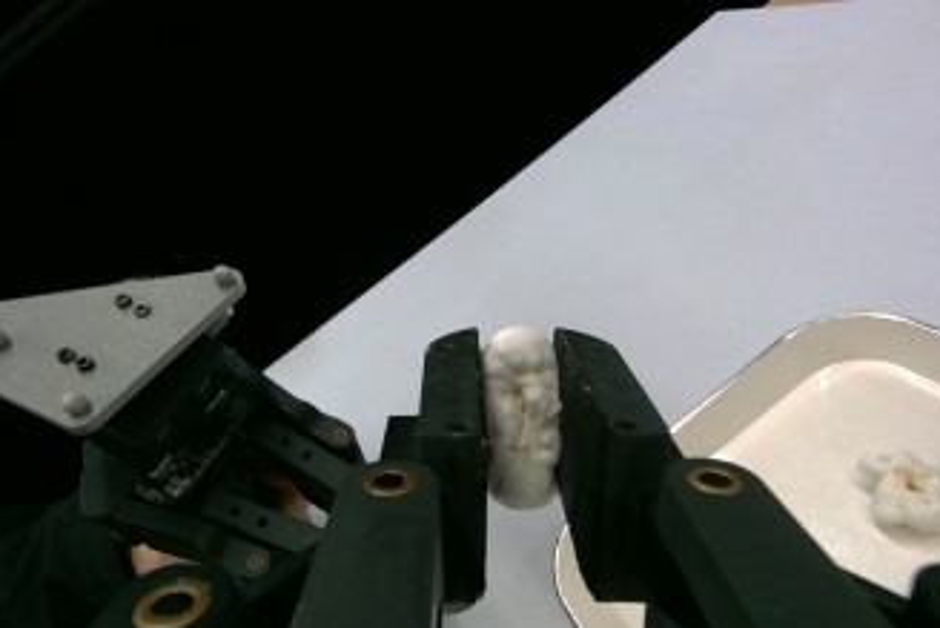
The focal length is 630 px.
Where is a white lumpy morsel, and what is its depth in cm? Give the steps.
Pixel: (912, 488)
Edge pixels: (908, 454), (908, 526)
Apparent span = 526 - 454 = 72 px
Real span ~ 2.1 cm
Distance = focal length * real span / apparent span = 630 * 2.1 / 72 = 18.4 cm
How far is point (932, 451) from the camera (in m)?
0.188
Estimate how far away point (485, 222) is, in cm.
49.9
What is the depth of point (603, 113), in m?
0.521
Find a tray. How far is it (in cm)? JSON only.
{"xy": [866, 385], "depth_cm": 21.7}
